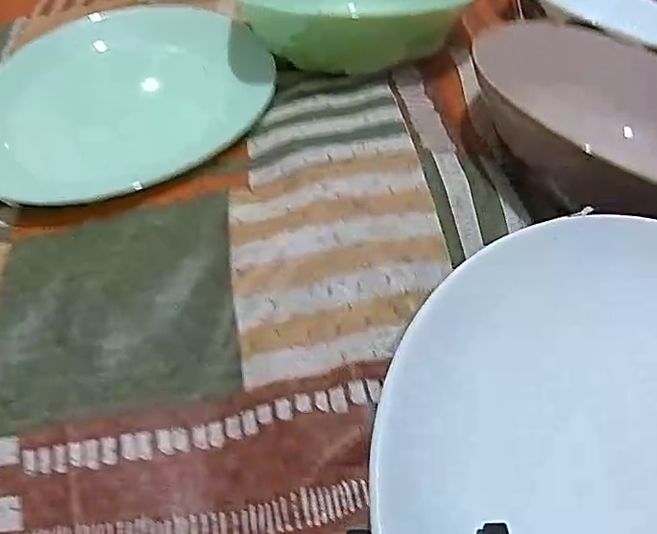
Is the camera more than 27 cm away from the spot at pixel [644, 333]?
no
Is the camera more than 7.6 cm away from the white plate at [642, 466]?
yes
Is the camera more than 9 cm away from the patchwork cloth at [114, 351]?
yes
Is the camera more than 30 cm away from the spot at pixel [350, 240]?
no
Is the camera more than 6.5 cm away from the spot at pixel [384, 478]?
yes
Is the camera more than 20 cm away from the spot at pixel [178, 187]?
yes
